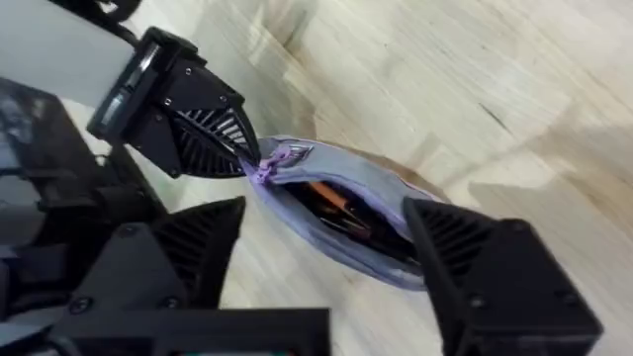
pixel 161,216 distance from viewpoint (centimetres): 51
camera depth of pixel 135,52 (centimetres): 28
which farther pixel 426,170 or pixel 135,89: pixel 426,170
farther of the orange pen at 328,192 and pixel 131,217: pixel 131,217
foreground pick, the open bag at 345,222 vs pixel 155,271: pixel 155,271
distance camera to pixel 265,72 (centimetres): 42
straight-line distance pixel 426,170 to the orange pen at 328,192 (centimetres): 10
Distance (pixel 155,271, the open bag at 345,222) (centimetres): 19
